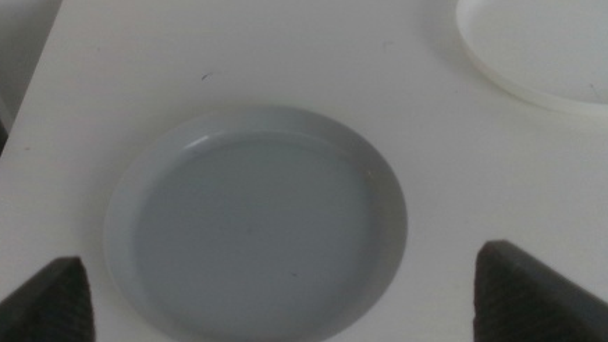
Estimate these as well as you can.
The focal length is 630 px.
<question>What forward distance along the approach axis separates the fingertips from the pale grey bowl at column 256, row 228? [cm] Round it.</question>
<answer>26 centimeters</answer>
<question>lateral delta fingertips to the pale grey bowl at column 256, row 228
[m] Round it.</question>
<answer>left 0.01 meters</answer>
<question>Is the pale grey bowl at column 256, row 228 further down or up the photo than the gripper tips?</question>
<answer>up</answer>
